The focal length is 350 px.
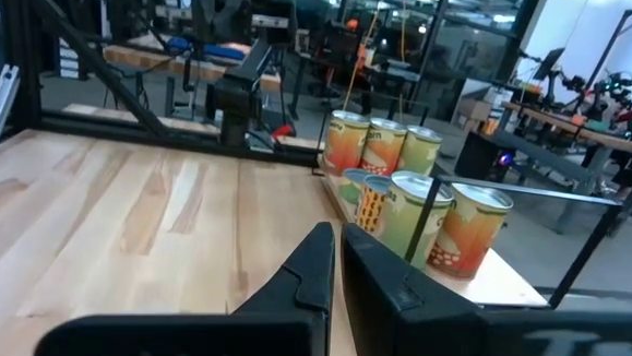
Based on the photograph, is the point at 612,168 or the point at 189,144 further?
the point at 612,168

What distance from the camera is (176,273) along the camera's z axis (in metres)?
0.379

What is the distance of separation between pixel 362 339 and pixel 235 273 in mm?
345

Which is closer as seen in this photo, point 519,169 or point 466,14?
point 519,169

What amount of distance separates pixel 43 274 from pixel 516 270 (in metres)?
2.449

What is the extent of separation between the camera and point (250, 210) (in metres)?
0.539

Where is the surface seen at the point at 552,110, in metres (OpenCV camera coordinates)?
(2.287, -0.649, 3.455)

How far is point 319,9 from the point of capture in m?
3.947

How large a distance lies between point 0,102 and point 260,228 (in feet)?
1.566

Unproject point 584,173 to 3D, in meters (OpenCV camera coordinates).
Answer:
(2.137, -0.039, 2.844)

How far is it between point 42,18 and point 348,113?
0.531 meters

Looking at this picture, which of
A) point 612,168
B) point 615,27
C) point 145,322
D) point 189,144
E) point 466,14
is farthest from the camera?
point 466,14

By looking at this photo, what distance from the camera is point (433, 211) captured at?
0.344m

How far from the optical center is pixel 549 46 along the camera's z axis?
4200mm

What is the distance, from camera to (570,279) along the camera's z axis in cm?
38.2

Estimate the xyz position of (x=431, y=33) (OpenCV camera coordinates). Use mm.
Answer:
(1444, -1810, 4473)

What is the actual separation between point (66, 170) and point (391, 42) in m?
4.367

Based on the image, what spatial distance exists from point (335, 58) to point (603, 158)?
2586mm

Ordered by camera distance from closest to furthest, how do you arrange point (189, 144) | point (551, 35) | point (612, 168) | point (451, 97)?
point (189, 144) → point (612, 168) → point (551, 35) → point (451, 97)

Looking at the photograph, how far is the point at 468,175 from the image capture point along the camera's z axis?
3669 mm

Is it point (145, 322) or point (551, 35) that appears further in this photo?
point (551, 35)

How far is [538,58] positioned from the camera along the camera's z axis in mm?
4186

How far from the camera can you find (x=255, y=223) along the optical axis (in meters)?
0.509
